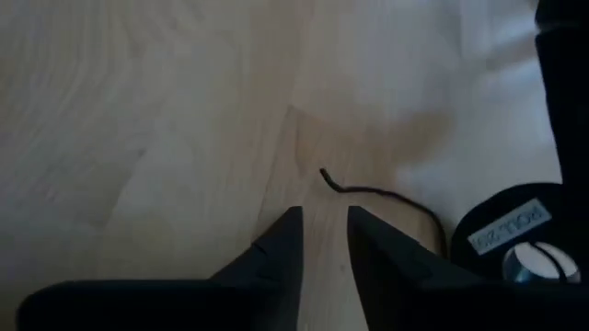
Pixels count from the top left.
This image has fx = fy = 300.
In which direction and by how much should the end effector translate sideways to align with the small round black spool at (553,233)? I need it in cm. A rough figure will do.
9 cm right

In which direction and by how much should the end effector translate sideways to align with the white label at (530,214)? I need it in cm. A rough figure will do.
8 cm right

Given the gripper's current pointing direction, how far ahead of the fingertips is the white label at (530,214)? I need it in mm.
10 mm

